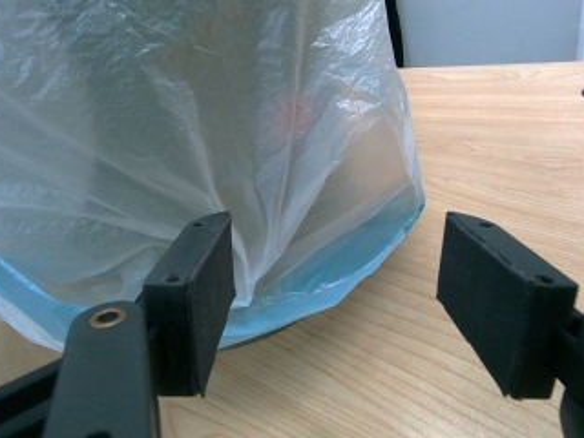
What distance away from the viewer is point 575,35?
55.62 inches

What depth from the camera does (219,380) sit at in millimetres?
199

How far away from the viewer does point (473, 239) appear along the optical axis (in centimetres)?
8.8

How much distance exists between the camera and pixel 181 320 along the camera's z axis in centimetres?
7.0

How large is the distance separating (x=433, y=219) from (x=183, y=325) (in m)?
0.221

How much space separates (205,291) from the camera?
78 millimetres

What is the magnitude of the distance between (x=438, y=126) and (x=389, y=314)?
0.234 metres

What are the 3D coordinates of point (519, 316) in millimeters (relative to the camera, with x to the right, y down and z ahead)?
(42, 18, 73)

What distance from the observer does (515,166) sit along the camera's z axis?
0.935 feet

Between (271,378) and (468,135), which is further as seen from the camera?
(468,135)

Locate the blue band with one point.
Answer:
(318, 281)

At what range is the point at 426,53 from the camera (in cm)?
179.6

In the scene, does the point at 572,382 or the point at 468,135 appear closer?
the point at 572,382

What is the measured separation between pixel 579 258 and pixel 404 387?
11.9 cm

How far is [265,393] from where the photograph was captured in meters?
0.187

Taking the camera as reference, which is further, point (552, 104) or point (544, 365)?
point (552, 104)

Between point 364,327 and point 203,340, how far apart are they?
0.143 meters

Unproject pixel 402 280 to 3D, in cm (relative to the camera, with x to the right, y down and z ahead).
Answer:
(6.3, 3.5, 22.3)
